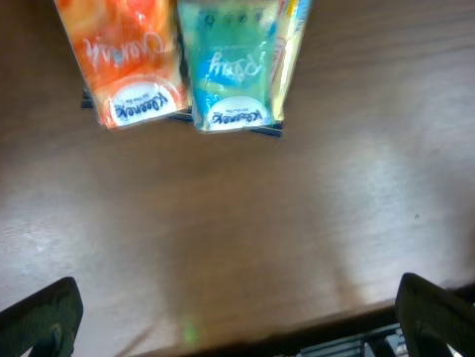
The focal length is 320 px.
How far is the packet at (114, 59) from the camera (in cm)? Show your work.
True size ≈ 5.1 cm
Opposite edges: (79, 64), (180, 51)
Size in the image = √((180 - 79)² + (64 - 51)²) = 102 px
Depth = focal length · true size / size in the image = 320 · 5.1 / 102 = 16.0 cm
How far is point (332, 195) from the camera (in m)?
0.298
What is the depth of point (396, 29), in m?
0.226
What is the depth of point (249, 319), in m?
0.380
